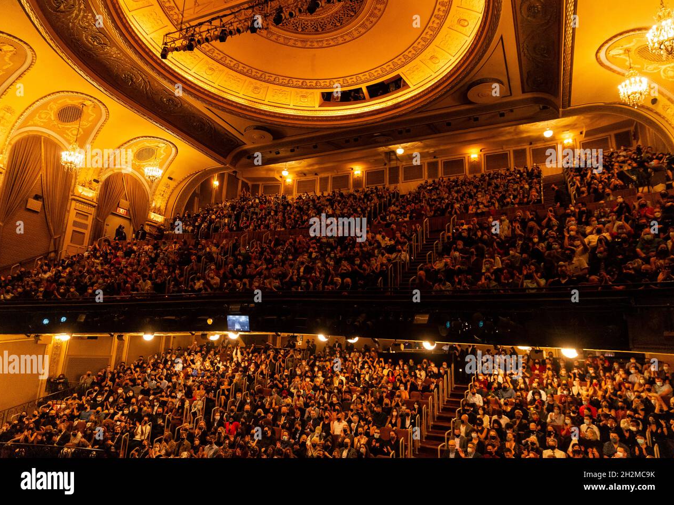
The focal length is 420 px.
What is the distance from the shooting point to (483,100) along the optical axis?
13.1 metres

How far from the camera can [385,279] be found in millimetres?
8748

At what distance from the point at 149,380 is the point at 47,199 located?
7.98 metres

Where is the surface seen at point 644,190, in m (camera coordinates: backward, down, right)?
(-9.60, -1.43, 7.11)

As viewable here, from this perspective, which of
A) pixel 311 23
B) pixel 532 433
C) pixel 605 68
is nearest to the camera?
pixel 532 433

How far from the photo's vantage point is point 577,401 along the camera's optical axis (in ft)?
21.7

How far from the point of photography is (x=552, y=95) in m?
12.4

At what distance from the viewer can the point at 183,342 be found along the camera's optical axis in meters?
16.9

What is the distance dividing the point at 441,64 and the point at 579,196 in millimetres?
5771

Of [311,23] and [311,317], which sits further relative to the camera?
[311,23]

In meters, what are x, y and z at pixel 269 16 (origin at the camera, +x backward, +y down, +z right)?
(-11.61, -6.61, -1.88)

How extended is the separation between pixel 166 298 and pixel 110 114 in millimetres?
7883

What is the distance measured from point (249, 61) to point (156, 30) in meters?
3.06

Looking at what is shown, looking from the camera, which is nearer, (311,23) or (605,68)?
(605,68)

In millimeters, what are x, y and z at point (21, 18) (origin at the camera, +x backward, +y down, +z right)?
(-9575, -5387, -7267)

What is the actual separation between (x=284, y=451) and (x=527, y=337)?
420cm

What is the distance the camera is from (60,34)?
33.7 feet

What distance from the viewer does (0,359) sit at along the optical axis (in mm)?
11909

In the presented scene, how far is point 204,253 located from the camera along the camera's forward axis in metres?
11.6

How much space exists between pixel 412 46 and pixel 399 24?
0.83 meters

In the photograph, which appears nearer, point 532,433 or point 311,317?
point 532,433

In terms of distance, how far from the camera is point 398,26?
12324mm
